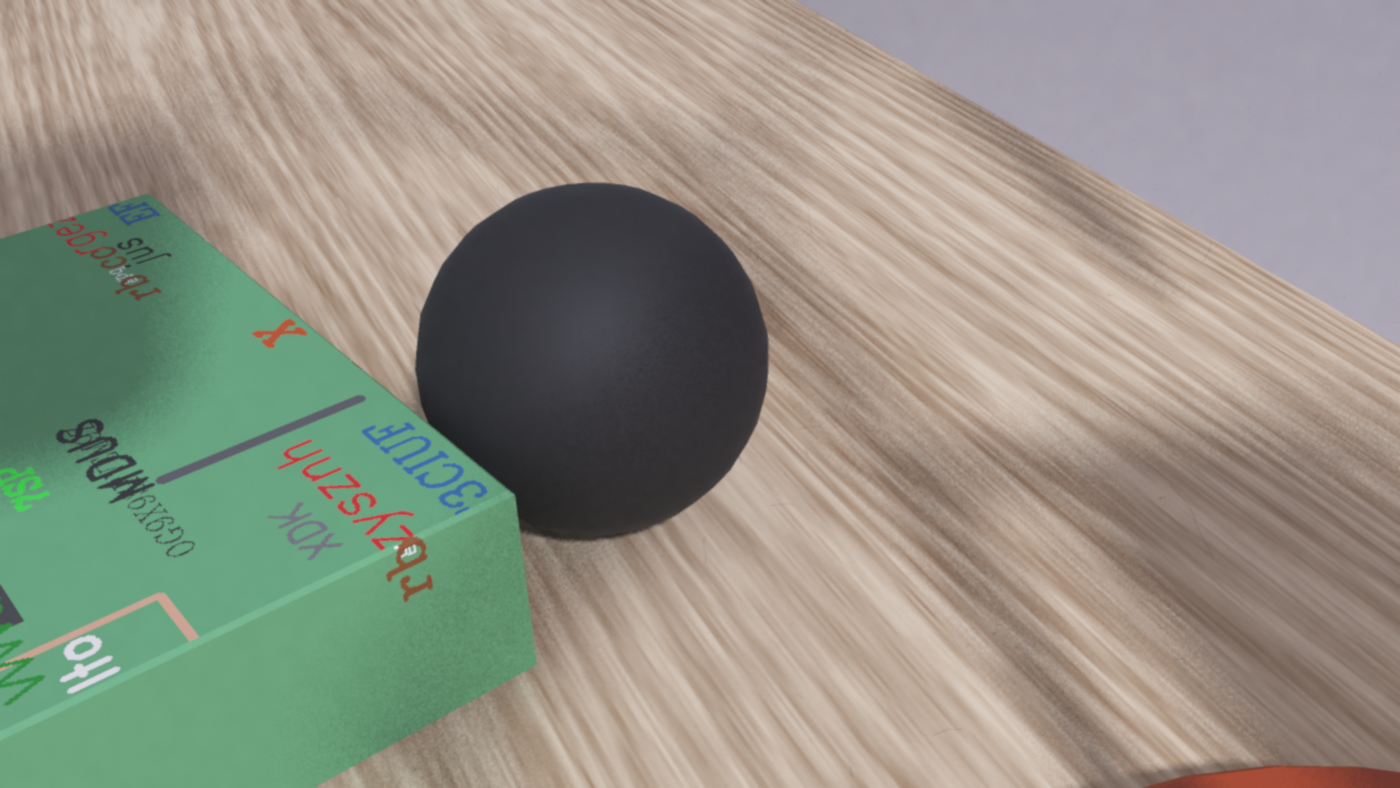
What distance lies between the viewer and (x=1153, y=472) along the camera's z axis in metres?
0.30

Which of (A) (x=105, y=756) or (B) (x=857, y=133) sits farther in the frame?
(B) (x=857, y=133)

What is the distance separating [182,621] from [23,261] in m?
0.13

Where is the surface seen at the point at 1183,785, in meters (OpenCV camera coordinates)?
(0.070, 0.057, 0.217)

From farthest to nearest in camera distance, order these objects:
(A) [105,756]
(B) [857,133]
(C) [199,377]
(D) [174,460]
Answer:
(B) [857,133], (C) [199,377], (D) [174,460], (A) [105,756]

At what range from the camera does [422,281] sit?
1.258ft

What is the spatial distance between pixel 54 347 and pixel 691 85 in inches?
10.04

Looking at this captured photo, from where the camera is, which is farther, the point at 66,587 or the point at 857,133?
the point at 857,133

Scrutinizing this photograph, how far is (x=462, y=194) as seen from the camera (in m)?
0.43

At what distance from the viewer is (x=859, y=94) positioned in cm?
47.8

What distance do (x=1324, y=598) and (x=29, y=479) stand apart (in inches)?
8.92

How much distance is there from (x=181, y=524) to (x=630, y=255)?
0.281 feet

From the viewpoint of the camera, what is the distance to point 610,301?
0.828ft

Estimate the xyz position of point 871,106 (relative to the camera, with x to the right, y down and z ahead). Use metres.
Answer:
(0.054, -0.090, 0.469)

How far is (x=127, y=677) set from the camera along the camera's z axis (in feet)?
0.68

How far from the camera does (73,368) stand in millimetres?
278

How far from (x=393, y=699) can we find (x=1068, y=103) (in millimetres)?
2723

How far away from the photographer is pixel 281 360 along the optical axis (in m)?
0.28

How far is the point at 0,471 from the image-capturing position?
0.25 m

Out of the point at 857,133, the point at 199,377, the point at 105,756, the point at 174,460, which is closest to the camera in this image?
the point at 105,756

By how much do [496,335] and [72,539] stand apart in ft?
0.24

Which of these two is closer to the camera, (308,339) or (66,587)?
(66,587)

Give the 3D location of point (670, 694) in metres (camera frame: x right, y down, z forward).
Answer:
(-0.005, 0.051, 0.256)
